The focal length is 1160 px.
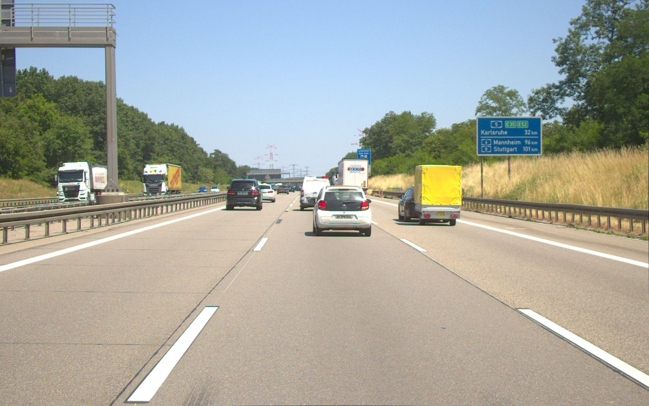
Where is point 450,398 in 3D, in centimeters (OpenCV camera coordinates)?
(88, 137, 801)

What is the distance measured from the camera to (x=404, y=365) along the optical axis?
9.35 meters

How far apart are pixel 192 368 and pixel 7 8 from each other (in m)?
42.0

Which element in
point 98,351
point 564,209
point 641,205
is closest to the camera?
point 98,351

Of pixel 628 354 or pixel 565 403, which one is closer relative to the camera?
pixel 565 403

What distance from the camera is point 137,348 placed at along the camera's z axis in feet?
33.3

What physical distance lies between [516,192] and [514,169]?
1149 cm

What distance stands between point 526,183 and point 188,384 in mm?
59555

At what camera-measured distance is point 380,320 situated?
12359 mm

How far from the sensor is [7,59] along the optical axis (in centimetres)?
4887

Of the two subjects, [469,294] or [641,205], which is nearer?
[469,294]

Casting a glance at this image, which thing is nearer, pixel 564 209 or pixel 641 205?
pixel 641 205

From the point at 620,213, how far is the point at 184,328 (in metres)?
29.1

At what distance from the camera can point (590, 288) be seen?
54.7 ft

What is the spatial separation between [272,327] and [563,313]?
3.61 m

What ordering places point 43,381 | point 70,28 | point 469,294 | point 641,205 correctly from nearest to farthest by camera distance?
1. point 43,381
2. point 469,294
3. point 641,205
4. point 70,28

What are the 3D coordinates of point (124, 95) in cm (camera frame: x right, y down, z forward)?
(-818, -421, 4776)

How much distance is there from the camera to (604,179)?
165 ft

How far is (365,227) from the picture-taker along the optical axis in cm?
3195

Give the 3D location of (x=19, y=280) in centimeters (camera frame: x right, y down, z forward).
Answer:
(-441, 118, 1690)

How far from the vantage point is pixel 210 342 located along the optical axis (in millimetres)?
10668

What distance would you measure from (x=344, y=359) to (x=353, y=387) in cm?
139

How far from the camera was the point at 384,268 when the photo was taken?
2011cm
